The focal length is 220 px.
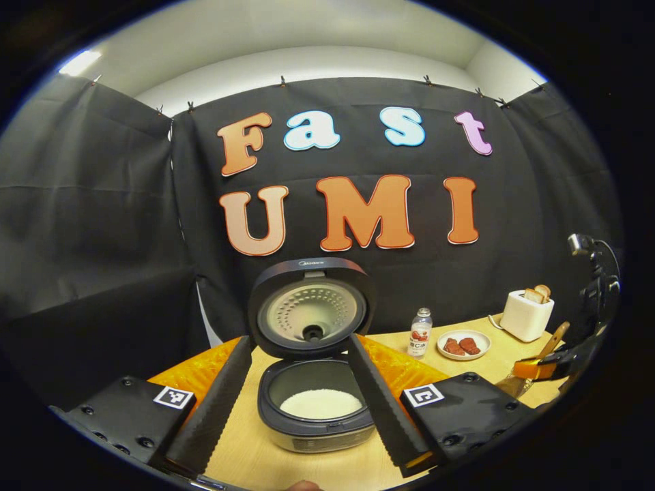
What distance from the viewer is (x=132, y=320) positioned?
1.697 ft

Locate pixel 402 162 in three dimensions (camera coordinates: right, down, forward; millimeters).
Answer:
(301, -362, 765)

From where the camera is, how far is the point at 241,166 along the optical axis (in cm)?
86.0

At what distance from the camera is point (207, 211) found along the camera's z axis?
91.9 cm

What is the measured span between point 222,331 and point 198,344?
0.162 meters

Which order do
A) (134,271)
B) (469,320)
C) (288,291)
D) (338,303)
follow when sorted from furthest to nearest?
(469,320) → (134,271) → (338,303) → (288,291)

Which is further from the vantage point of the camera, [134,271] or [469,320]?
[469,320]

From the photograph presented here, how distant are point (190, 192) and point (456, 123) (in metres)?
1.309

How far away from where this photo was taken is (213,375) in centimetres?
8.0

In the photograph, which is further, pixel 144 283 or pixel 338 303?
pixel 144 283

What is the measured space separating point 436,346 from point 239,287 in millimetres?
923

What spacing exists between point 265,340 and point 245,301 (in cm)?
66.4

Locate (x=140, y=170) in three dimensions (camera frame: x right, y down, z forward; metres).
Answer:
(-0.804, -0.394, 0.643)

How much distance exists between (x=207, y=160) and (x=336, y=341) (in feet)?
3.389

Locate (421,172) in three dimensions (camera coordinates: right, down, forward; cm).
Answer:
(37.5, -32.0, 75.7)

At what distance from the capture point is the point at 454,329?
2.477 ft

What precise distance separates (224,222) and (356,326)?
0.796 m

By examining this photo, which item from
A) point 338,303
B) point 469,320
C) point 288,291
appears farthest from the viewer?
point 469,320

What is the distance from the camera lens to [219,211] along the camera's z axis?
36.28 inches

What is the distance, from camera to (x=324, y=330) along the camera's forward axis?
424mm

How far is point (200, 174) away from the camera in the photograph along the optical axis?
2.946ft

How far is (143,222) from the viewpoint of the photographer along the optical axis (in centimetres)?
66.3

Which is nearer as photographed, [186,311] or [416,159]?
[416,159]
